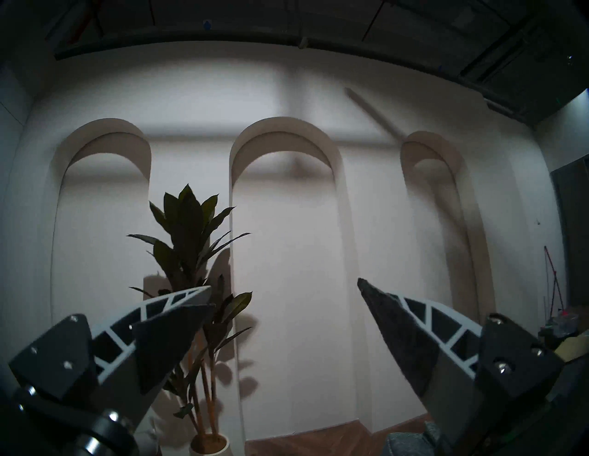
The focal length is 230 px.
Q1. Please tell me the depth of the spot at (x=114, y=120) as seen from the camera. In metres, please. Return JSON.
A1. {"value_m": 1.35}

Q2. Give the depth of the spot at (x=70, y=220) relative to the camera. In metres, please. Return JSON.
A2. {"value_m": 1.30}

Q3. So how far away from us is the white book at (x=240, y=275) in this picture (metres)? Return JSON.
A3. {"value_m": null}

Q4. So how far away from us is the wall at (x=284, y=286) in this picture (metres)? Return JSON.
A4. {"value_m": 1.51}

